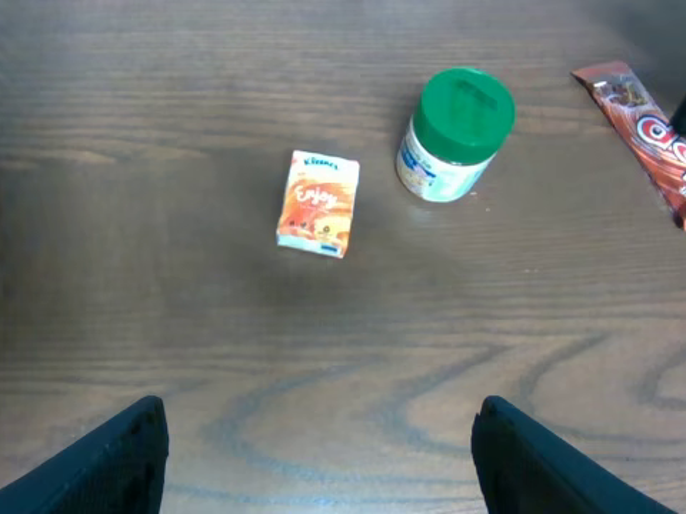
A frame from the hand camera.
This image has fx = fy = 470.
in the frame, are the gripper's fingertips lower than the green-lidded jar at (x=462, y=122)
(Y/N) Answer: Y.
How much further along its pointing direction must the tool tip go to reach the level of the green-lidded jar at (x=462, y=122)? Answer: About 24.8 cm.
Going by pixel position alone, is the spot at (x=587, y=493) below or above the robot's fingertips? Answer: Below.
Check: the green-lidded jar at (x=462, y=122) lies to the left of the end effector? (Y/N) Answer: N.
